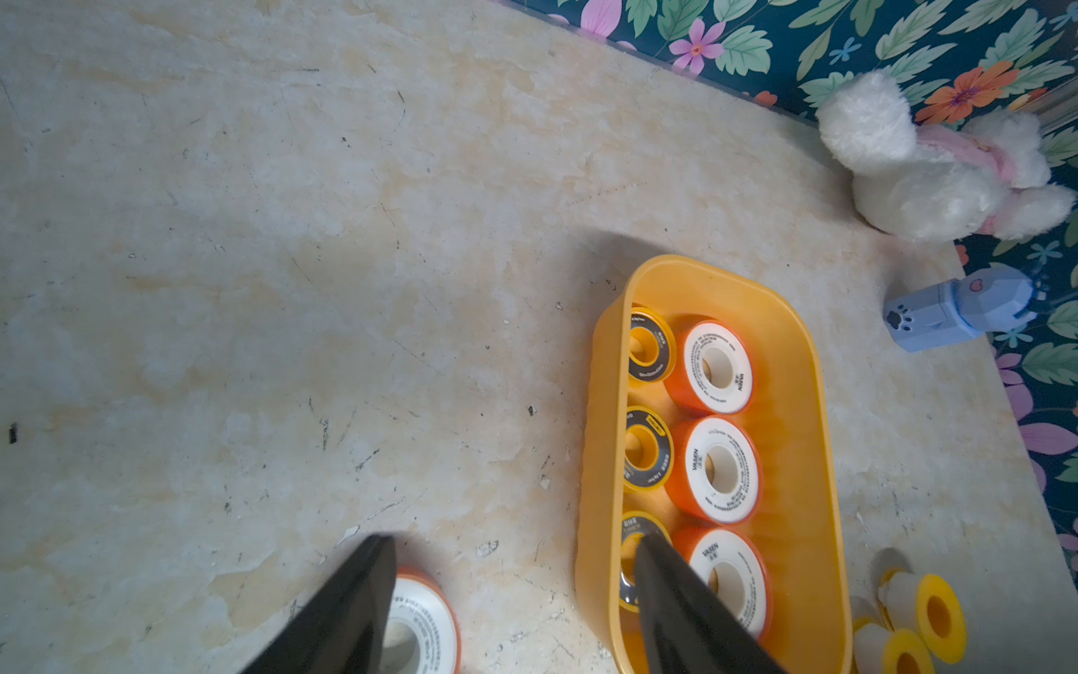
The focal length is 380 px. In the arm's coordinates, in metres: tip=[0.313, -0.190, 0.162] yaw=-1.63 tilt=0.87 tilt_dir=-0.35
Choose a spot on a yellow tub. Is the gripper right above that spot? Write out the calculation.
Yellow tub: pixel (791, 525)
Going straight down, the gripper lands at: (444, 512)
Gap right in the image ≈ 0.224 m
Gap up in the image ≈ -0.010 m
Image right, in the arm's axes = (cos(yaw), sin(yaw)) = (cos(-1.63), sin(-1.63)) = (-0.059, -0.998)
Image up, in the arm's axes = (-sin(yaw), cos(yaw)) = (0.998, -0.059)
Move = gap right × image right + gap up × image up = 0.224 × (-0.059, -0.998) + (-0.010) × (0.998, -0.059) = (-0.023, -0.223) m
Target = tip + move = (0.313, -0.190) + (-0.023, -0.223) = (0.290, -0.413) m
Distance to move = √((-0.023)² + (-0.223)²) = 0.224 m
Lined up (within 0.02 m)? 0.224 ≥ 0.02, so no
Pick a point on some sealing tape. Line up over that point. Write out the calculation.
Sealing tape: pixel (709, 385)
Going straight down, the gripper lands at: (444, 512)
Gap right in the image ≈ 0.183 m
Gap up in the image ≈ 0.079 m
Image right, in the arm's axes = (cos(yaw), sin(yaw)) = (cos(-1.63), sin(-1.63)) = (-0.059, -0.998)
Image up, in the arm's axes = (-sin(yaw), cos(yaw)) = (0.998, -0.059)
Move = gap right × image right + gap up × image up = 0.183 × (-0.059, -0.998) + 0.079 × (0.998, -0.059) = (0.068, -0.187) m
Target = tip + move = (0.313, -0.190) + (0.068, -0.187) = (0.381, -0.377) m
Distance to move = √(0.068² + (-0.187)²) = 0.199 m
Lined up before the move (within 0.02 m)? 0.199 ≥ 0.02, so no
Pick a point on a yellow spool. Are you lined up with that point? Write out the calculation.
Yellow spool: pixel (918, 600)
Going straight down, the gripper lands at: (444, 512)
Gap right in the image ≈ 0.373 m
Gap up in the image ≈ -0.065 m
Image right, in the arm's axes = (cos(yaw), sin(yaw)) = (cos(-1.63), sin(-1.63)) = (-0.059, -0.998)
Image up, in the arm's axes = (-sin(yaw), cos(yaw)) = (0.998, -0.059)
Move = gap right × image right + gap up × image up = 0.373 × (-0.059, -0.998) + (-0.065) × (0.998, -0.059) = (-0.087, -0.368) m
Target = tip + move = (0.313, -0.190) + (-0.087, -0.368) = (0.226, -0.558) m
Distance to move = √((-0.087)² + (-0.368)²) = 0.378 m
Lined up (within 0.02 m)? 0.378 ≥ 0.02, so no
